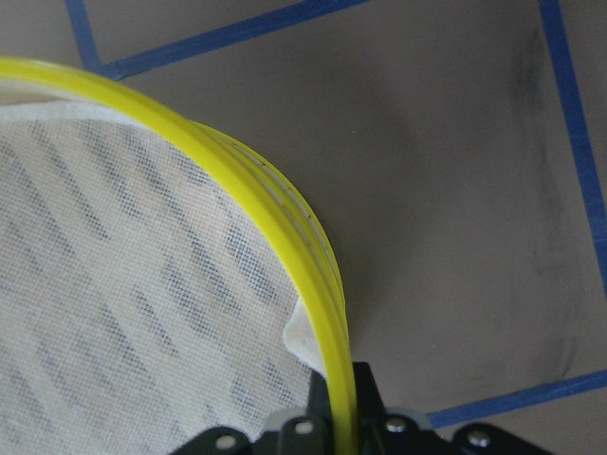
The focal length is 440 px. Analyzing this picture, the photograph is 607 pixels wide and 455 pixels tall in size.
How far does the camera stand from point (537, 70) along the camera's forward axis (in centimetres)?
22.7

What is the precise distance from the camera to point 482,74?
0.750 ft

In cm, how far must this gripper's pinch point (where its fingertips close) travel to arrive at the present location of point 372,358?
9.2

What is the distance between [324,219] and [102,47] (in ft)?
0.499

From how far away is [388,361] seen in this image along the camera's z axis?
0.247 metres

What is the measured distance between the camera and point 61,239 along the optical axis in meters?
0.157

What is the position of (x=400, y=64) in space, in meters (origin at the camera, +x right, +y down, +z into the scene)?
(0.048, -0.084, 0.230)

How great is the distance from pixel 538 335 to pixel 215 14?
9.70 inches

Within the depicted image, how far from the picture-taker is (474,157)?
0.765ft

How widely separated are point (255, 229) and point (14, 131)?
0.293 feet

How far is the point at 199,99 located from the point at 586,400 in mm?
271

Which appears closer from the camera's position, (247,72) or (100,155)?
(100,155)

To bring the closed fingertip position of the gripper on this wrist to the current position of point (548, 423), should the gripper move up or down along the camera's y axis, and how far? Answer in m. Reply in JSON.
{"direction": "down", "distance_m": 0.052}

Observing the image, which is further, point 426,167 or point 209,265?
point 426,167

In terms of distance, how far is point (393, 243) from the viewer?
0.240 meters

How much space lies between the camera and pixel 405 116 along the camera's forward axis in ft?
0.764

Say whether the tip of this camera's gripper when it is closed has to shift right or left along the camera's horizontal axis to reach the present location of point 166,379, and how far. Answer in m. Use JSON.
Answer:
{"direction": "left", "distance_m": 0.063}

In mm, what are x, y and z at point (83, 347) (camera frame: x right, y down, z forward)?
(-83, 45, 160)

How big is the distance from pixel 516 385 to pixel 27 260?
0.247 meters

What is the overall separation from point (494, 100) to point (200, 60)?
0.157 m

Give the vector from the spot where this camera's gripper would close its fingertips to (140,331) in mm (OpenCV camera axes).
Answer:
(-72, -21, 0)

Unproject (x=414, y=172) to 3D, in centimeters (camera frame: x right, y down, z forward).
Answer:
(5.7, -2.8, 23.6)

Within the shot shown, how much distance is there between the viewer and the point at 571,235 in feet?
0.770

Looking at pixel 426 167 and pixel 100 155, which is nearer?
pixel 100 155

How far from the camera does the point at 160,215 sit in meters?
0.155
